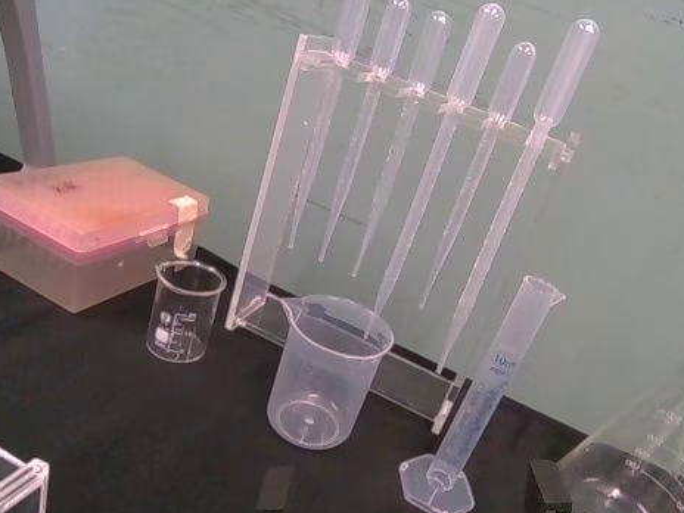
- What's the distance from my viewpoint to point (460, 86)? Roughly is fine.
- The camera is 31 cm from point (460, 86).
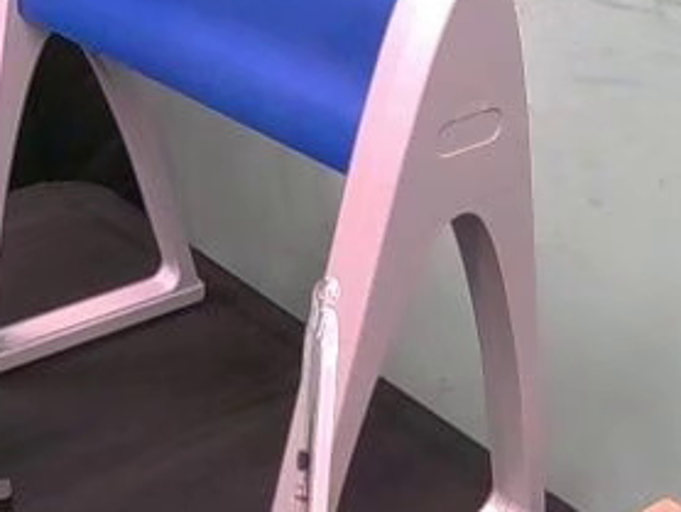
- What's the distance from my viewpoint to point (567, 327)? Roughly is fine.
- The camera is 81 cm from point (567, 327).
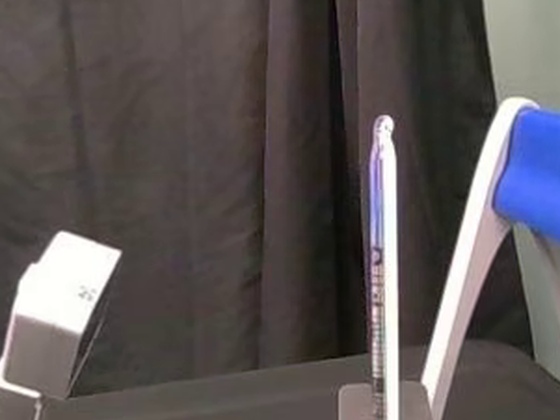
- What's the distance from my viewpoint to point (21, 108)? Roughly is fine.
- The camera is 121 cm from point (21, 108).
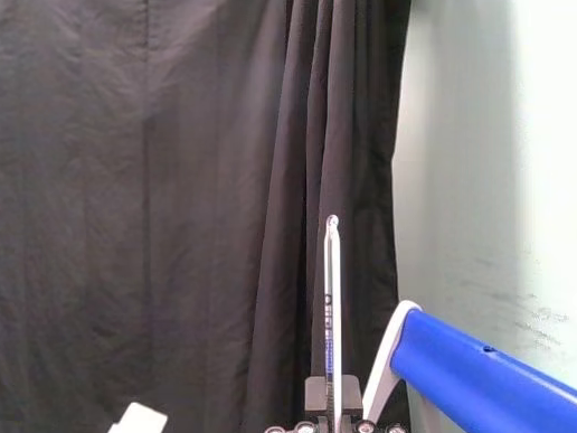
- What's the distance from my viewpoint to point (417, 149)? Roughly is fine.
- The camera is 121 cm from point (417, 149).
